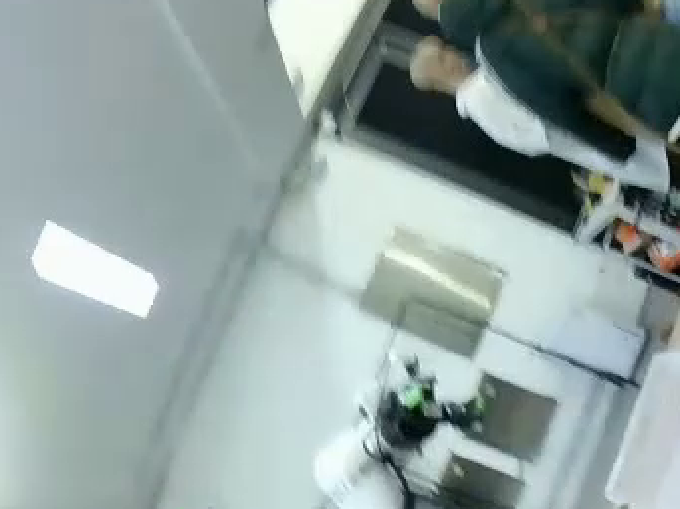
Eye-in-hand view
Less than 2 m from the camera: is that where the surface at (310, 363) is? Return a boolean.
False
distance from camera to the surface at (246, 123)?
3.45 m
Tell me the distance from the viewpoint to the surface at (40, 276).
2.28 m
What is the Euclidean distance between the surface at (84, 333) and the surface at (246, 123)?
1.32 m
